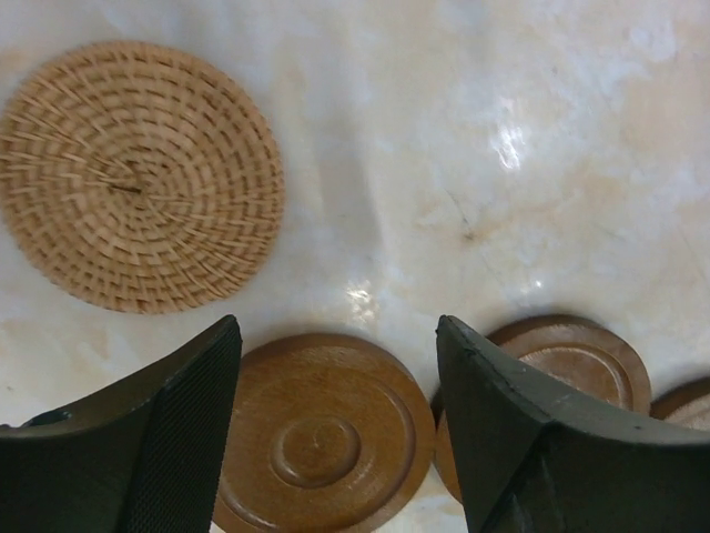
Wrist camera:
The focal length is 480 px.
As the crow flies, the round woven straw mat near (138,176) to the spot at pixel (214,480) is 10.6 centimeters.
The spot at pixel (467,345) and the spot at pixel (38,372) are 17.0 centimeters apart.
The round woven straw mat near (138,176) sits 16.5 centimeters from the camera.
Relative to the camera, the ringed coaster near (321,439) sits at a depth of 21.1 centimeters.
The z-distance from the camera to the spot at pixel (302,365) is 19.5 centimeters.
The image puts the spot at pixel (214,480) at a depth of 11.6 centimeters.
